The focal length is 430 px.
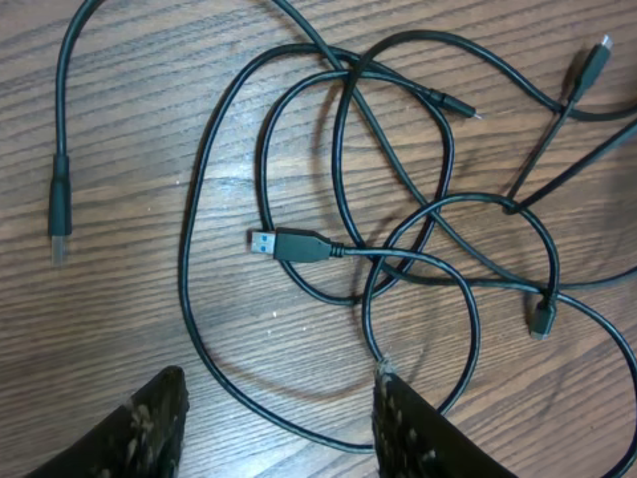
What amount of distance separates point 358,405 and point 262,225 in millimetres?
124

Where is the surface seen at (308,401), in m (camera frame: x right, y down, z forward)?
(-0.006, 0.094, 0.248)

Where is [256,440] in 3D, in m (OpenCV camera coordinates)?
(-0.035, 0.113, 0.239)

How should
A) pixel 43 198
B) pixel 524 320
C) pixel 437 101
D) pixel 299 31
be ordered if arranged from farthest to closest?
pixel 524 320, pixel 437 101, pixel 299 31, pixel 43 198

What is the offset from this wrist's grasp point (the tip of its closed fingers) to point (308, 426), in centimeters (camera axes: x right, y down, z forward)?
(0.2, 7.5, 15.5)

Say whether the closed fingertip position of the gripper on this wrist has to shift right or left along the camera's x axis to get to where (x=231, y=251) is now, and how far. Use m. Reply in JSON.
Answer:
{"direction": "left", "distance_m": 0.038}

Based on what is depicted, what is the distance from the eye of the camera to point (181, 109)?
0.683 feet

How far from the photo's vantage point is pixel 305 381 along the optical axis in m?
0.246

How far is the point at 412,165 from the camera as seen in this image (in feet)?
0.832

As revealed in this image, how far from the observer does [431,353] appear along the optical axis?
272 mm

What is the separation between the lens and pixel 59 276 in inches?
7.75

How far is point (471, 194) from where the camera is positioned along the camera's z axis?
261 mm

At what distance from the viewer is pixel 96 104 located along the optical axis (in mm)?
195

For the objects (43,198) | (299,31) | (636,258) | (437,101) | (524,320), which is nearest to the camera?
(43,198)

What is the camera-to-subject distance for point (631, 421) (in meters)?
0.337

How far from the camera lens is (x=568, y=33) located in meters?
0.281

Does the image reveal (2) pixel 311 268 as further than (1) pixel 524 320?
No

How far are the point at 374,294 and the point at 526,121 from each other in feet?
0.475

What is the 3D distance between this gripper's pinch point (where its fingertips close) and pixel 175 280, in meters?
0.138

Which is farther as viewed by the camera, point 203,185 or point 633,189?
point 633,189

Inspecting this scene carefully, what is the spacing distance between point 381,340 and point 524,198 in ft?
0.423

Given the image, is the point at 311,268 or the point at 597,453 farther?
the point at 597,453

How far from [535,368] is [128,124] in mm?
295

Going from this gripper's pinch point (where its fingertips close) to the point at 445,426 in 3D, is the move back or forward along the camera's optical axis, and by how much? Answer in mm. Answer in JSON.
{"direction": "back", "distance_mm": 25}

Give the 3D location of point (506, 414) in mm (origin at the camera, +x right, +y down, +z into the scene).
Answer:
(125, 118, 297)

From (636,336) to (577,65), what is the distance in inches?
7.80

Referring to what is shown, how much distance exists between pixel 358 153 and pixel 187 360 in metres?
0.145
